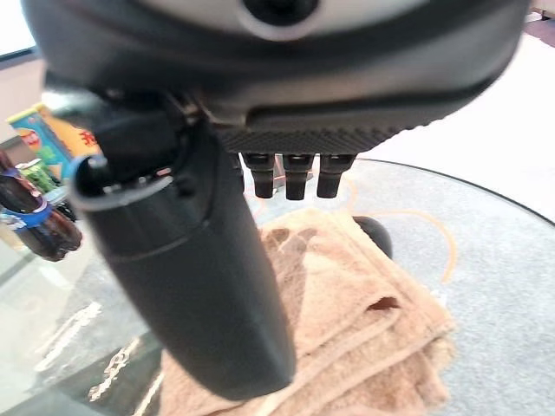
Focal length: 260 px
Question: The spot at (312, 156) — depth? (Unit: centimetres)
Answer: 11.1 cm

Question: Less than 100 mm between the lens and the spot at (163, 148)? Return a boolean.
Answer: True

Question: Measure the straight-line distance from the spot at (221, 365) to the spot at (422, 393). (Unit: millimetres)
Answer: 141 mm

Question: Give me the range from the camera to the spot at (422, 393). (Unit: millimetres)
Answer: 158 mm

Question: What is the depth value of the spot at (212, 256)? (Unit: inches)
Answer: 2.8 in

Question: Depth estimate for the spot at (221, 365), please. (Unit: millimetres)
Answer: 88 mm

